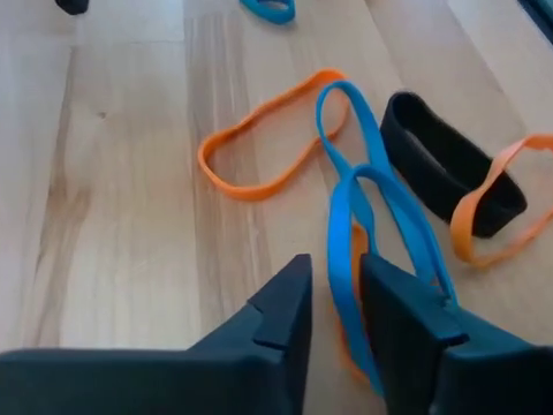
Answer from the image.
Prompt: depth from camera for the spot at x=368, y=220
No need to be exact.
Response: Looks like 0.12 meters.

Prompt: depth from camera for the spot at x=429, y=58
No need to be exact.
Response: Looks like 0.17 meters.

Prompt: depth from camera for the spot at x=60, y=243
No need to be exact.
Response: Looks like 0.12 meters.

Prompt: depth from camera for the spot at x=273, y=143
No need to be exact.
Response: Looks like 0.14 meters.

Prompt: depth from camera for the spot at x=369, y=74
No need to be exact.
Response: Looks like 0.17 meters.

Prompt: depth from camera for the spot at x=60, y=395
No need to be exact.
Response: Looks like 0.04 meters.

